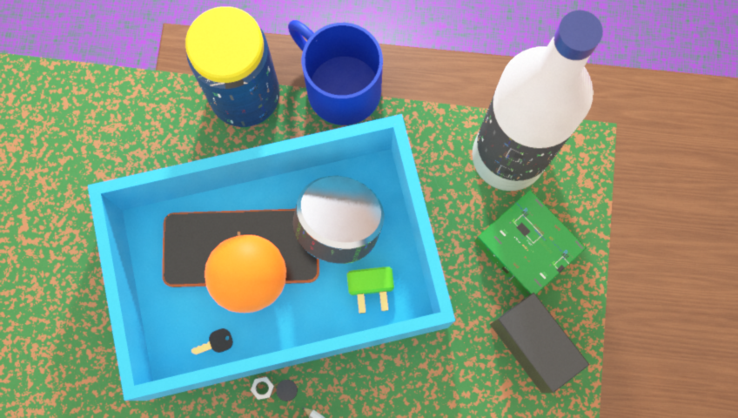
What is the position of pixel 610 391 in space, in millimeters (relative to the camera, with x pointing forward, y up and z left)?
(825, -176, -233)

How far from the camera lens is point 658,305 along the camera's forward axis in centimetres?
84.4

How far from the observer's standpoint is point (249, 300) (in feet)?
2.532

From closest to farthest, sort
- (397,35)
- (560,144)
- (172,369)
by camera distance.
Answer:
1. (560,144)
2. (172,369)
3. (397,35)

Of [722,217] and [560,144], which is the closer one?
[560,144]

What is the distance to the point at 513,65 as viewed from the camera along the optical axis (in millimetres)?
686

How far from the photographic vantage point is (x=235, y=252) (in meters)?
0.769

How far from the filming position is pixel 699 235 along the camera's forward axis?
2.819ft

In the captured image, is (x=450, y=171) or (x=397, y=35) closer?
(x=450, y=171)

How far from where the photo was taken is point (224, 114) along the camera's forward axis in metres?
0.847

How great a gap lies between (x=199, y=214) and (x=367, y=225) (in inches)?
6.83

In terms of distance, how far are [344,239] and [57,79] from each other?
1.179 feet

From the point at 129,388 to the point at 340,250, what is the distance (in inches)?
8.82

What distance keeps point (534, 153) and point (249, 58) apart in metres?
0.264

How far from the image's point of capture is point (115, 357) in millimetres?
830

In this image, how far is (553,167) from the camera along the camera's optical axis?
874 millimetres

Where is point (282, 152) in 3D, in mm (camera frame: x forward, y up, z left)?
(800, 53, 81)
